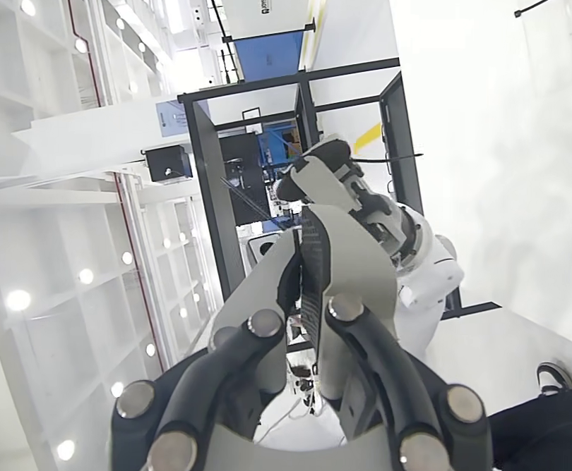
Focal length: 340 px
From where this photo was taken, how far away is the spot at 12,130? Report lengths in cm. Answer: Its depth is about 313.4 centimetres.
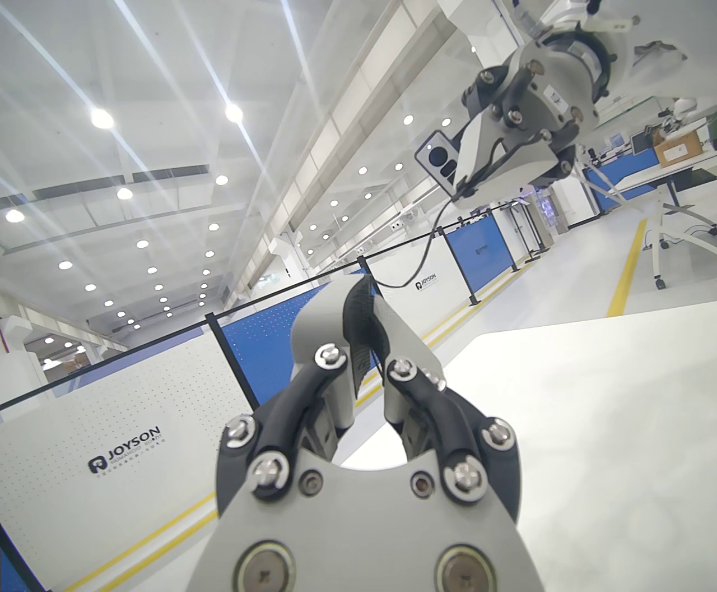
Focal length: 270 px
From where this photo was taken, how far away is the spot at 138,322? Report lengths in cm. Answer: Its depth is about 662.2 centimetres.
